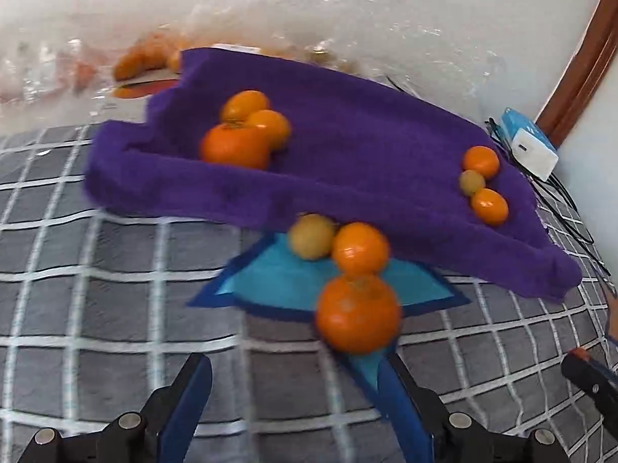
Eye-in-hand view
<question>Pushed sideways the long way to the frame's border, which border does the small greenish fruit near (x=473, y=181) hit, right or left?</question>
<answer>left</answer>
<question>With a horizontal ruler's zero at the left edge of the photo, which has the smaller reading, the yellowish-green fruit near (x=311, y=237) or the small greenish fruit near (x=473, y=181)?</question>
<answer>the yellowish-green fruit</answer>
<question>Consider two claims. First: the small greenish fruit near (x=473, y=181) is farther from the lens than the big orange near (x=359, y=315). Second: the big orange near (x=359, y=315) is farther from the lens than the small greenish fruit near (x=473, y=181). Which one is correct, the first claim or the second claim?</question>
<answer>the first claim</answer>
